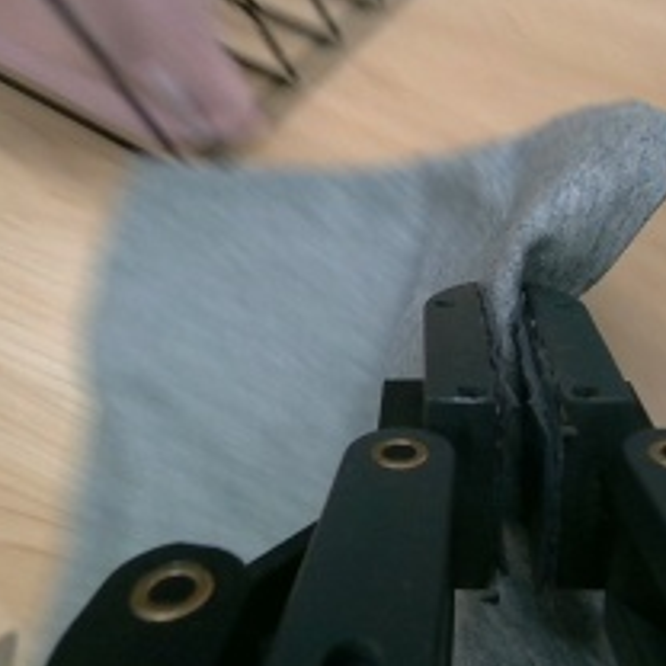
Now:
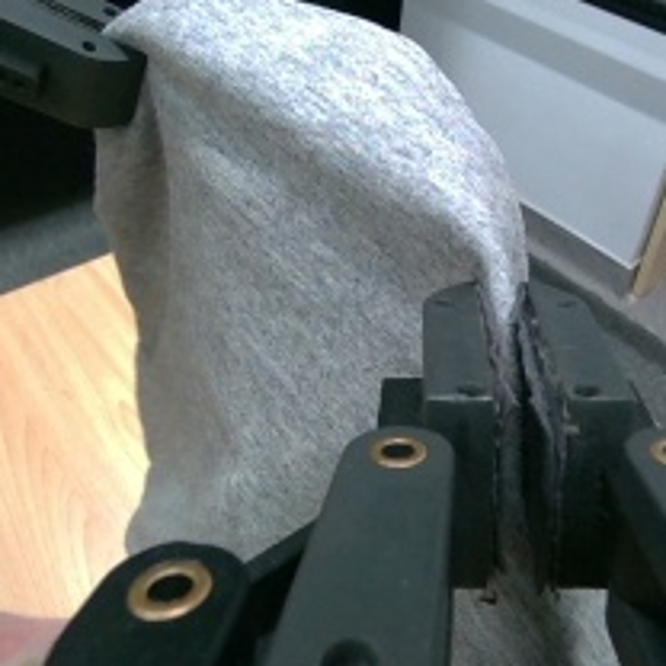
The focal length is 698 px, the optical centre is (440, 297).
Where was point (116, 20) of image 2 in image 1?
moved
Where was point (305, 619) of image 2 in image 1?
on the gripper
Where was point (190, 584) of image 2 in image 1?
on the gripper
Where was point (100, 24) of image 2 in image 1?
moved
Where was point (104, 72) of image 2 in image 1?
moved
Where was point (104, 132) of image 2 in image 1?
moved
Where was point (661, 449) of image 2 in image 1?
on the gripper
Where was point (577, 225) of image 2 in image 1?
out of view
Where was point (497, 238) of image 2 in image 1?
moved
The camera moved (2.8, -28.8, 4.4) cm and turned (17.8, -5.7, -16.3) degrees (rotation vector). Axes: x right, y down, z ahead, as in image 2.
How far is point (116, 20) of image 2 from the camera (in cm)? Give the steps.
Same point in image 1: it moved, so can't triangulate
Estimated depth ~ 15.9 cm
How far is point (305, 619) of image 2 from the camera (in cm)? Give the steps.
Same point in image 1: it moves with the camera, so can't triangulate
Estimated depth ~ 4.9 cm
